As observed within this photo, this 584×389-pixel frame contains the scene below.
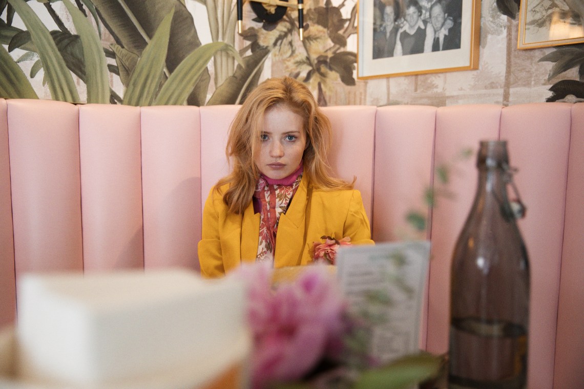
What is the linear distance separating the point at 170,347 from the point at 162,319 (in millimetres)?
19

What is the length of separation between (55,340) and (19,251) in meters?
1.04

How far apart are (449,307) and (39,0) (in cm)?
134

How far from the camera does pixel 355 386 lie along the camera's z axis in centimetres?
30

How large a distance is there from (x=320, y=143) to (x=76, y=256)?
0.74 meters

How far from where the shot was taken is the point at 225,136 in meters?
1.29

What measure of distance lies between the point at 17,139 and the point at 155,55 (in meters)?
0.50

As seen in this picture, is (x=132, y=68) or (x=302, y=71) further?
(x=302, y=71)

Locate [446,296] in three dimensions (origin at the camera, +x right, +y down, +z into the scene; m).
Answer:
(0.41, 0.27, 1.18)

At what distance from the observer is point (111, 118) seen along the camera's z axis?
123 cm

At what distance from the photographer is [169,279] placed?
32 cm

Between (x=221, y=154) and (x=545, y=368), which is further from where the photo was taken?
(x=221, y=154)

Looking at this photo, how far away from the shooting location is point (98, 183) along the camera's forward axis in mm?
1218

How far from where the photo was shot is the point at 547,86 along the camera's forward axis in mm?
1193

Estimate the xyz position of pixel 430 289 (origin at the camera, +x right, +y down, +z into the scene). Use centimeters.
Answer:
(38, 26, 122)

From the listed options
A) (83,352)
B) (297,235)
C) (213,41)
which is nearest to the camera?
(83,352)

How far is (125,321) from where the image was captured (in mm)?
258

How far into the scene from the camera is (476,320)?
1.49ft

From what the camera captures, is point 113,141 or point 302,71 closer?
point 113,141

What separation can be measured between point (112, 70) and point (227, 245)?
65cm

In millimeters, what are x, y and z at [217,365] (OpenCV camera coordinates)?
(-47, 107, 280)

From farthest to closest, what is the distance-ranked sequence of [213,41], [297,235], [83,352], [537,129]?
[213,41] → [297,235] → [537,129] → [83,352]

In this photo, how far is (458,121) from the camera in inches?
45.5
